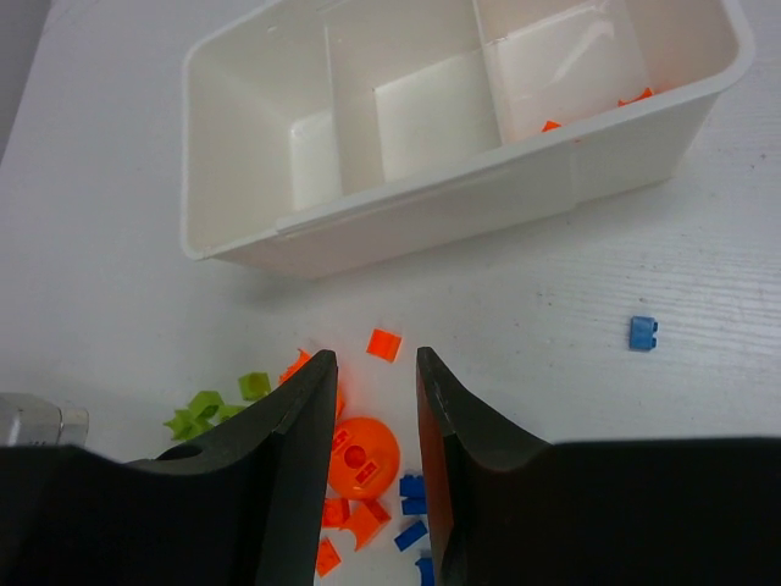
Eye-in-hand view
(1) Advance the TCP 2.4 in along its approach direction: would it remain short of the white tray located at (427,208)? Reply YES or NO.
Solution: YES
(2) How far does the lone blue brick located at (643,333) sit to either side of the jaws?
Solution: Estimate: 5.1 in right.
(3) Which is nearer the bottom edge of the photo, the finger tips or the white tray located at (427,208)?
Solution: The finger tips are nearer the bottom of the photo than the white tray located at (427,208).
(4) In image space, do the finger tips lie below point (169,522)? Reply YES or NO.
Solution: NO.
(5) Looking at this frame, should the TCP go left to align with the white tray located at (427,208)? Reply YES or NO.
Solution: NO
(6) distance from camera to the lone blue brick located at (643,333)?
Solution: It's 9.3 in away.
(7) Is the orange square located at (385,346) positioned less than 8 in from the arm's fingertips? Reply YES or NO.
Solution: YES
